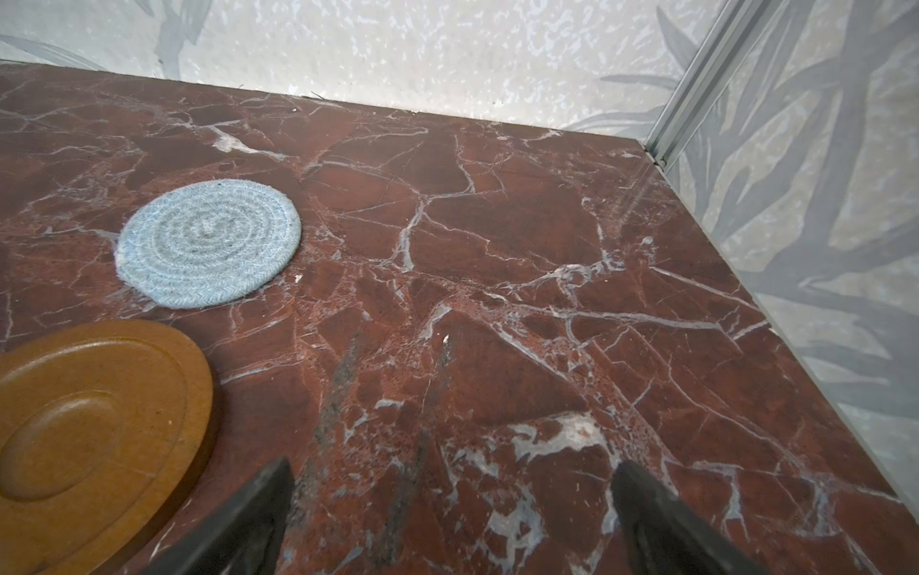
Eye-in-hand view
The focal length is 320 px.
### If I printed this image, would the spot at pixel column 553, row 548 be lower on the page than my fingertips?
yes

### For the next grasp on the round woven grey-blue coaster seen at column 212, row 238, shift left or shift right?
left

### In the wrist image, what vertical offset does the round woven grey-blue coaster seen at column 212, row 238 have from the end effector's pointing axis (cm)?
2.0 centimeters up

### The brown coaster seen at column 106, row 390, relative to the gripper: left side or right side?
left

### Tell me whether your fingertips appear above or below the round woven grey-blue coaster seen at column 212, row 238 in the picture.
below

